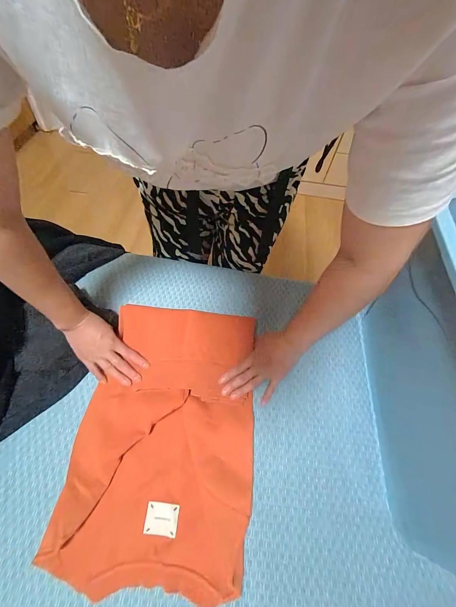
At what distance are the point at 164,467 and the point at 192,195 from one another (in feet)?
1.666

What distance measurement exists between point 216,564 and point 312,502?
170 mm

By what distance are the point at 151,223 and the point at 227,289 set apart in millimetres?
234

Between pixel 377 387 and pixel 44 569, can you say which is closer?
pixel 44 569

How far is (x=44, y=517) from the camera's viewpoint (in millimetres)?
393

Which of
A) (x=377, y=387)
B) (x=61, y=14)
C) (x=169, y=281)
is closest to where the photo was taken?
(x=61, y=14)

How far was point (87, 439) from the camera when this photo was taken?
43.6cm

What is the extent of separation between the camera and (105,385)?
493 mm

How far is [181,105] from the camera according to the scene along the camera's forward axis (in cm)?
20.9

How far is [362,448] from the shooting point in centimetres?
47.7

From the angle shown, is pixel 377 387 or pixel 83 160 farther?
pixel 83 160

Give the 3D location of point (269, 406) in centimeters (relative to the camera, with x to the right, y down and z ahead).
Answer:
(7.9, 19.5, 50.8)

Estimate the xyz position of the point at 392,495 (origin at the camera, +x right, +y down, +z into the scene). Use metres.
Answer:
(0.263, 0.308, 0.435)

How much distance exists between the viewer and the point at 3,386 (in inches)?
18.43

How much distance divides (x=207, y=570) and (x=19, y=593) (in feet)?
0.824

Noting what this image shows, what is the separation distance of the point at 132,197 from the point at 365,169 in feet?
5.243

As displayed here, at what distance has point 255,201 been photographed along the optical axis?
1.757ft

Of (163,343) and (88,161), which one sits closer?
(163,343)

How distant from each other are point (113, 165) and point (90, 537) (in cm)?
166.2

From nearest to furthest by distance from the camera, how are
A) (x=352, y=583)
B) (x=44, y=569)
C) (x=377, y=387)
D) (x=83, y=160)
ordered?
(x=44, y=569) < (x=352, y=583) < (x=377, y=387) < (x=83, y=160)

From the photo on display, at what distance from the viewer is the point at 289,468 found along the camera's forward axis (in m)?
0.453

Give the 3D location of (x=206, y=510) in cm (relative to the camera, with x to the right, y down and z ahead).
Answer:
(-3.3, 30.6, 39.3)

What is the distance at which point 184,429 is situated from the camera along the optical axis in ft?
1.493
